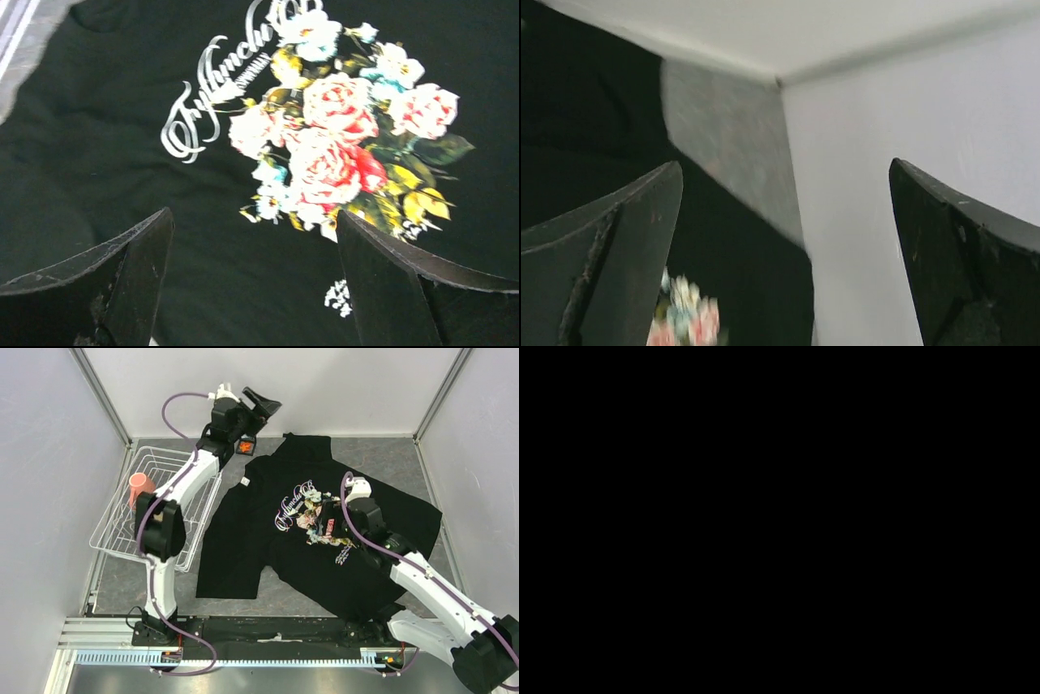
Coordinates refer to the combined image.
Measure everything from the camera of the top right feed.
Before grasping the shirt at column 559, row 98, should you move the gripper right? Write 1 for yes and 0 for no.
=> 0
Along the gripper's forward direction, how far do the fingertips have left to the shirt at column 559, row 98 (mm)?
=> Something like 165 mm.
